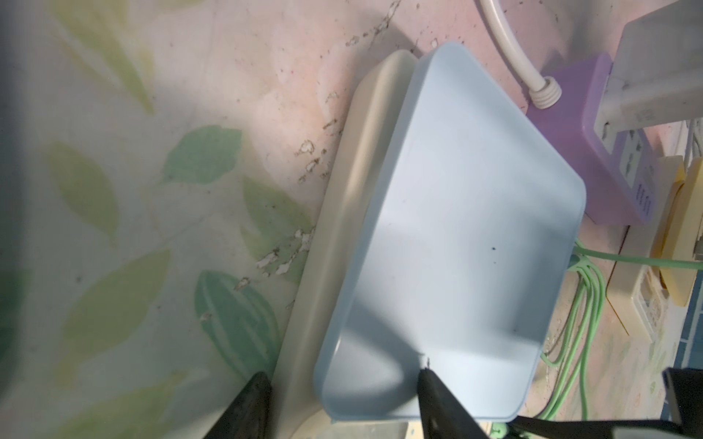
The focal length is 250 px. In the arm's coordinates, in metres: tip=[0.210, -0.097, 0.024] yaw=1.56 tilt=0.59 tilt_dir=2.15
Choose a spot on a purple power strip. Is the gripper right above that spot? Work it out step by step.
Purple power strip: at (618, 174)
Where the gripper would land: (343, 374)
Offset right in the image ≈ 0.196 m
Offset up in the image ≈ 0.077 m
Image right, in the arm's axes = (cos(yaw), sin(yaw)) = (cos(1.56), sin(1.56)) = (0.011, 1.000)
Image up, in the arm's axes = (-sin(yaw), cos(yaw)) = (-1.000, 0.011)
Move = offset right × image right + offset up × image up = 0.196 × (0.011, 1.000) + 0.077 × (-1.000, 0.011) = (-0.075, 0.197) m
Goal = tip + move = (0.210, -0.097) + (-0.075, 0.197) = (0.135, 0.100) m
Length of the move = √((-0.075)² + 0.197²) = 0.211 m
Lined up (within 0.02 m)? 0.211 ≥ 0.02, so no
